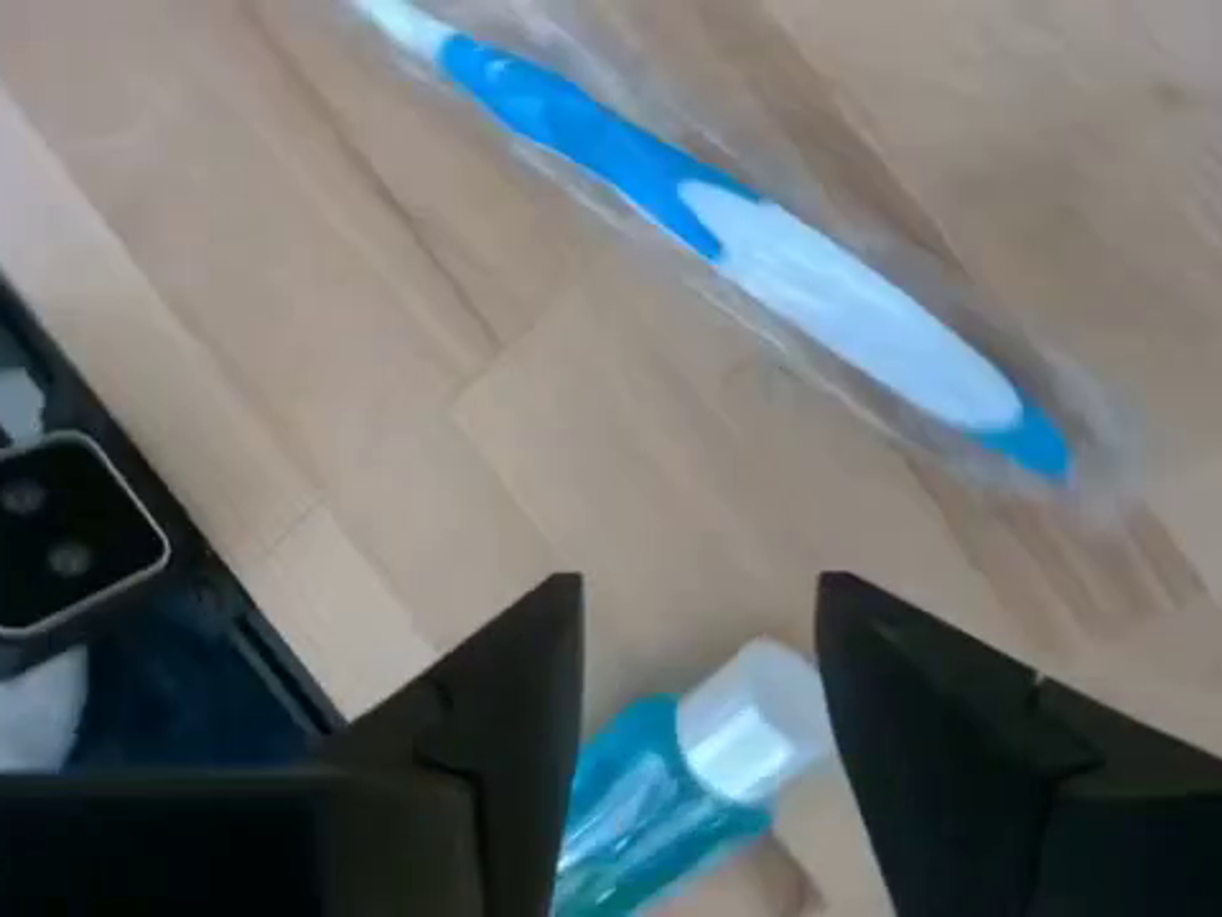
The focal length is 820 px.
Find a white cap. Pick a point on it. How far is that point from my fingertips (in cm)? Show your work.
Where the fingertips would meet: pixel (699, 602), depth ≈ 10.9 cm
White cap: pixel (757, 701), depth ≈ 16.2 cm
Forward = object depth − fingertip depth = 16.2 − 10.9 = 5.3 cm
Right of the fingertips ≈ 1.7 cm
Down from the fingertips ≈ 2.9 cm
Straight-line distance = √(forward² + right² + down²) = √(5.3² + 1.7² + 2.9²) = 6.3 cm
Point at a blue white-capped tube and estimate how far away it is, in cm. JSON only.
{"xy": [678, 762], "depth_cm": 17.4}
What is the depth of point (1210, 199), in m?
0.10
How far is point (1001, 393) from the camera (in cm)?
12.2
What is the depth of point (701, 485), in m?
0.15
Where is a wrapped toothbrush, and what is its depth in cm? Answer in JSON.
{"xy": [744, 243], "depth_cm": 13.0}
